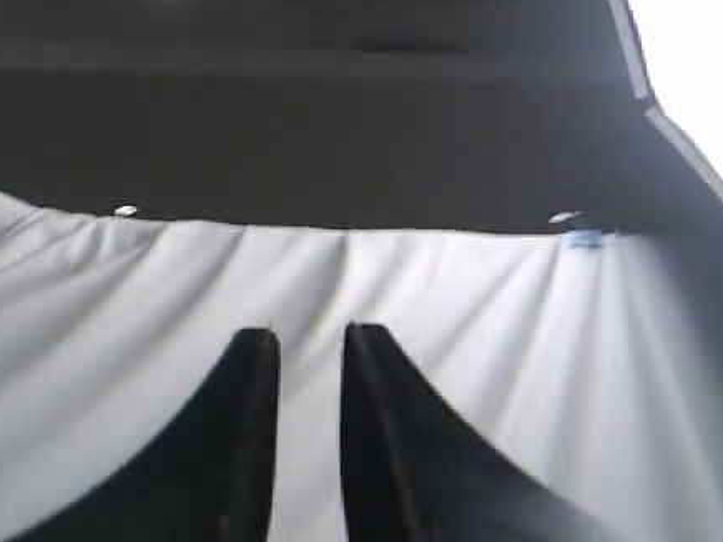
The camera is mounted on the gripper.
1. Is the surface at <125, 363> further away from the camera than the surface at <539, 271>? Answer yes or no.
no
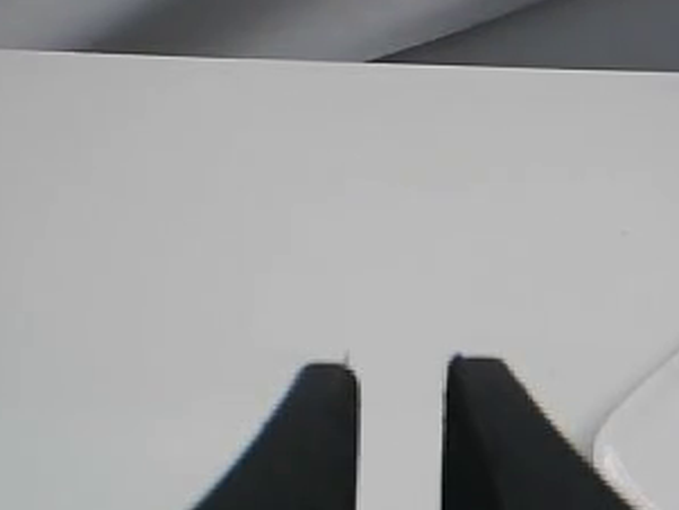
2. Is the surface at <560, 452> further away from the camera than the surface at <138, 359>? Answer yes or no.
no
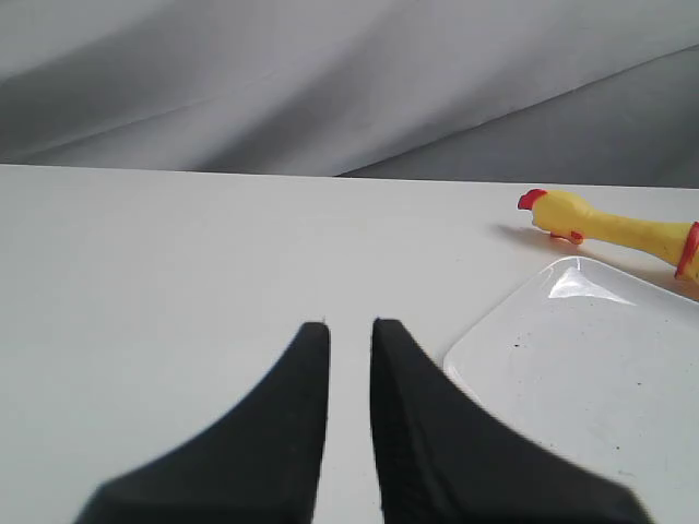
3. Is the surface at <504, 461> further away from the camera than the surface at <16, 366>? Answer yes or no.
no
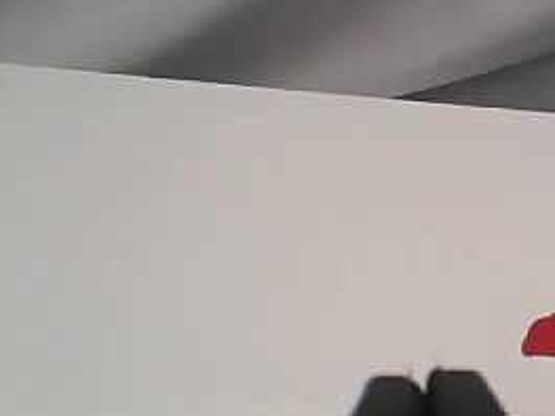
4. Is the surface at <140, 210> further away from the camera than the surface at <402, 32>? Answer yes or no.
no
